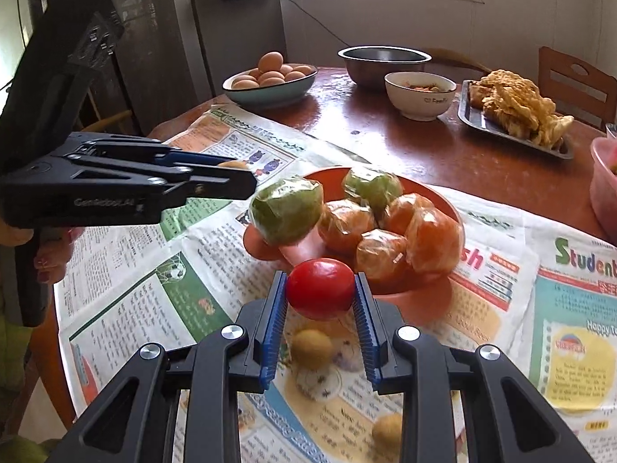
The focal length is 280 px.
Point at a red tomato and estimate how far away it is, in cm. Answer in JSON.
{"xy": [318, 286], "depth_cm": 10.8}
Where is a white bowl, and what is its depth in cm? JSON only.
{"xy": [423, 106], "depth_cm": 35.8}
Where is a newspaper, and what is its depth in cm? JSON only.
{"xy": [169, 282], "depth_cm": 21.0}
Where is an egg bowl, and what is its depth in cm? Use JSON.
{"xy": [283, 94], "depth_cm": 43.8}
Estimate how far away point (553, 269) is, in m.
0.179
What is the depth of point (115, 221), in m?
0.093
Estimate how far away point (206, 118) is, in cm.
44.7
